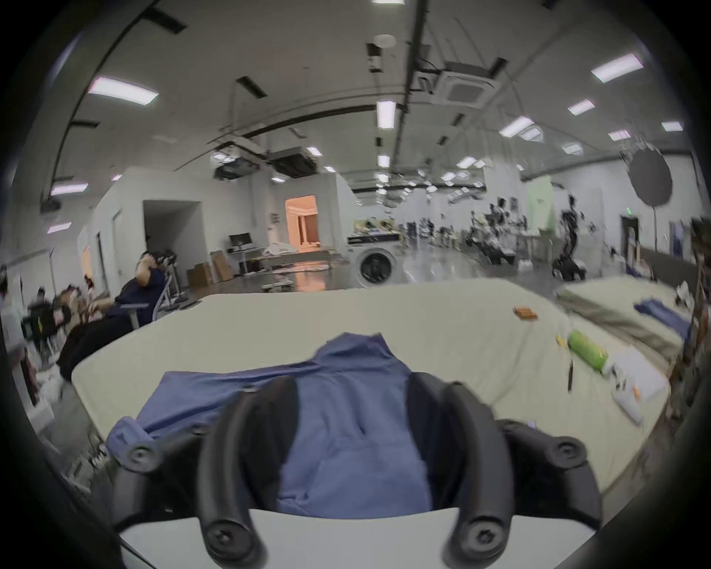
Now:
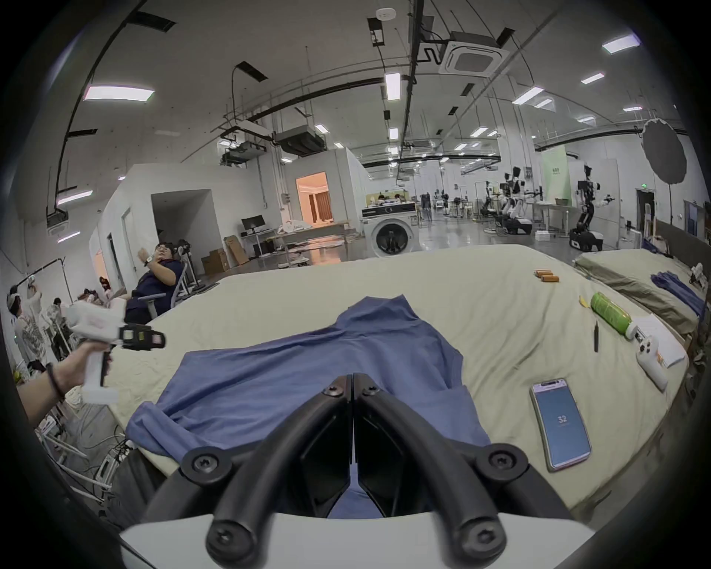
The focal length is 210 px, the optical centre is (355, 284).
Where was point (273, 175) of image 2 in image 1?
[264, 193]
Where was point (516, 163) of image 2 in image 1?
[501, 194]
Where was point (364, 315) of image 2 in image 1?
[342, 351]
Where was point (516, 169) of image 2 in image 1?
[501, 200]
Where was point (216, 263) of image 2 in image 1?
[201, 276]
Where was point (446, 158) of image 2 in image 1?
[433, 187]
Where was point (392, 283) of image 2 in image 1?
[371, 319]
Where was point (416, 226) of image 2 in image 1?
[400, 255]
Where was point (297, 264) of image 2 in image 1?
[280, 287]
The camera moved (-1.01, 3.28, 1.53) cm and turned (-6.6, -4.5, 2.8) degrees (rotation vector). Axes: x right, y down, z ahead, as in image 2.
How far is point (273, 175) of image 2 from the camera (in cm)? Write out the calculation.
Same point in image 1: (264, 193)
Lens distortion: too large to triangulate
Depth by eye ≈ 609.5 cm
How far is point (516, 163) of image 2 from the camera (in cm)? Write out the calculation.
Same point in image 1: (501, 194)
Lens distortion: too large to triangulate
Depth by eye ≈ 462.9 cm
